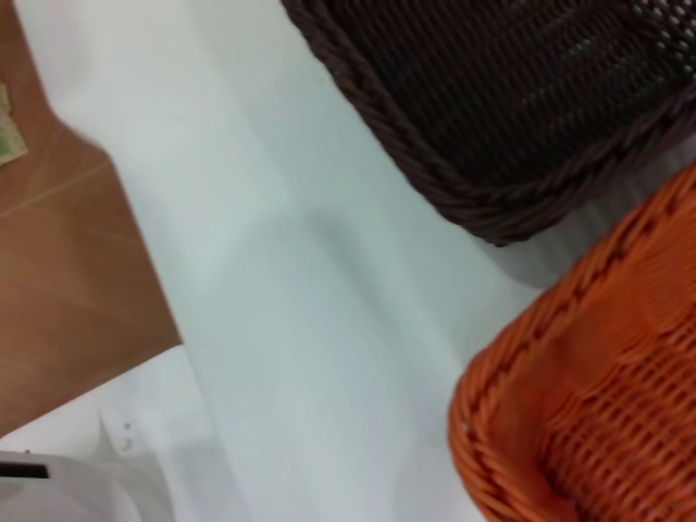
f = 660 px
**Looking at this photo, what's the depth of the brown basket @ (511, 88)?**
roughly 14.3 inches

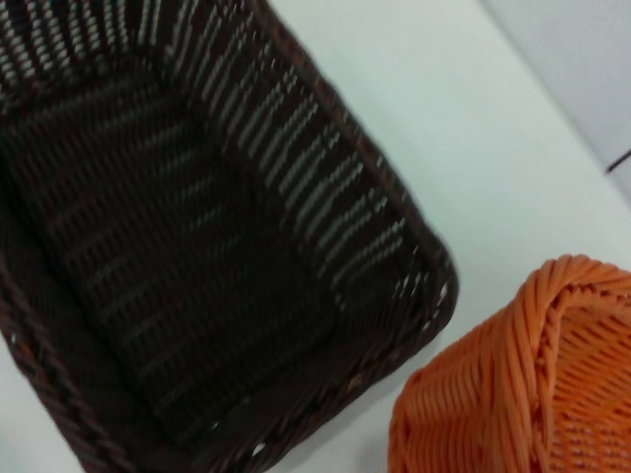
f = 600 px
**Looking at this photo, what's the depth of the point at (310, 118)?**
roughly 13.8 inches

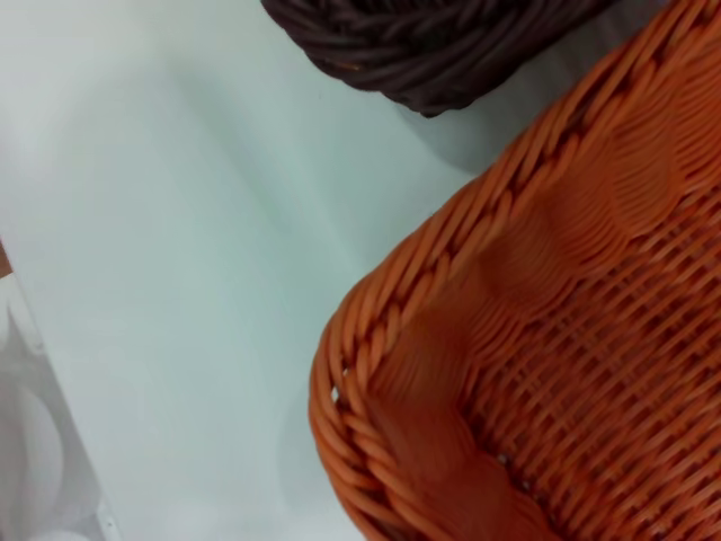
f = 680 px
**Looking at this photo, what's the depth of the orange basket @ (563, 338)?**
roughly 8.8 inches

